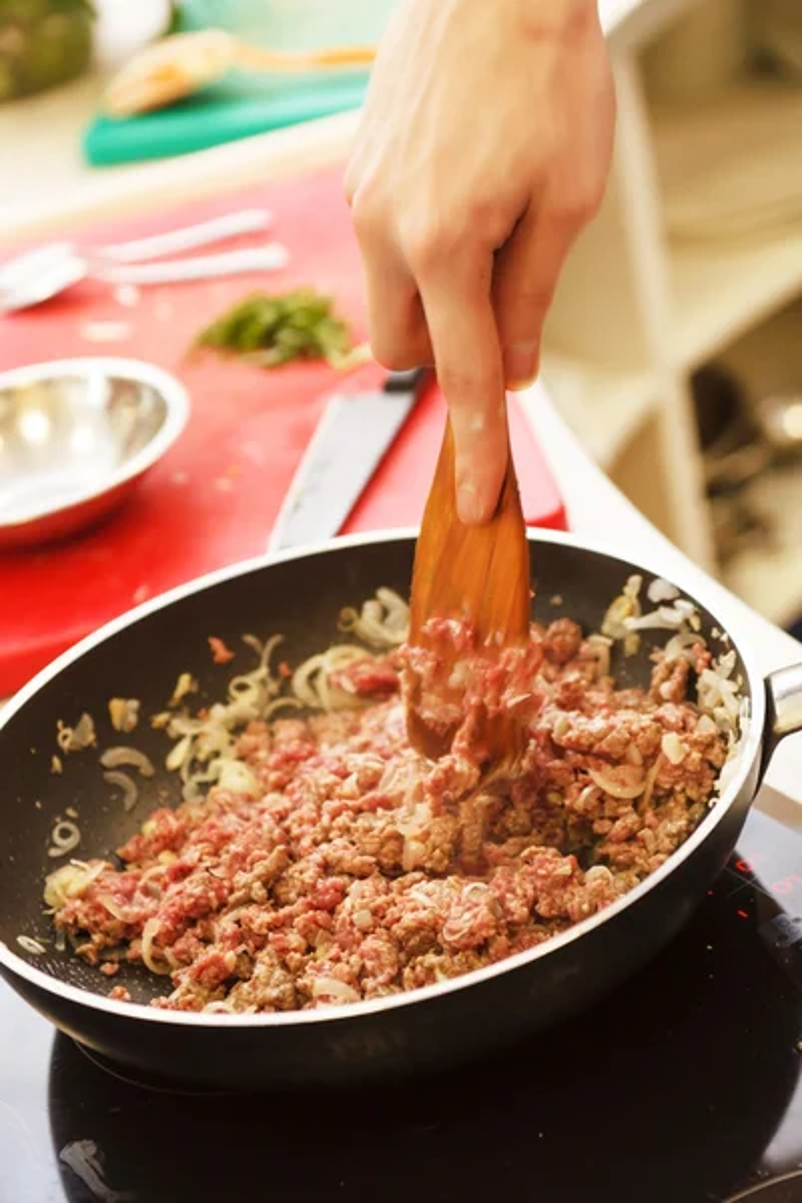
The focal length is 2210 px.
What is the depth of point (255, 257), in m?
1.184
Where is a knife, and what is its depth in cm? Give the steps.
Location: (343, 458)
Edge pixels: (277, 550), (418, 367)
Apparent size = √((418 - 277)² + (550 - 367)²) = 231 px
Actual size ≈ 10.0 cm
Distance from the camera = focal length · actual size / apparent size = 2210 · 10.0 / 231 = 95.7 cm
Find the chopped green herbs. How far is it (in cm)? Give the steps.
Location: (281, 329)
Edge pixels: (199, 335), (347, 327)
Apparent size = √((347 - 199)² + (335 - 327)²) = 148 px
Actual size ≈ 7.4 cm
Distance from the camera = focal length · actual size / apparent size = 2210 · 7.4 / 148 = 110.5 cm
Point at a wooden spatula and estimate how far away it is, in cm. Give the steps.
Location: (472, 588)
Edge pixels: (448, 424), (492, 760)
Apparent size = √((492 - 448)² + (760 - 424)²) = 339 px
Actual size ≈ 11.3 cm
Distance from the camera = focal length · actual size / apparent size = 2210 · 11.3 / 339 = 73.7 cm
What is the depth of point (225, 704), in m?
0.834
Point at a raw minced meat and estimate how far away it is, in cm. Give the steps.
Location: (404, 837)
Edge pixels: (79, 951), (710, 728)
Apparent size = √((710 - 79)² + (951 - 728)²) = 669 px
Actual size ≈ 21.7 cm
Distance from the camera = focal length · actual size / apparent size = 2210 · 21.7 / 669 = 71.7 cm
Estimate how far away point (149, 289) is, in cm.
118.8
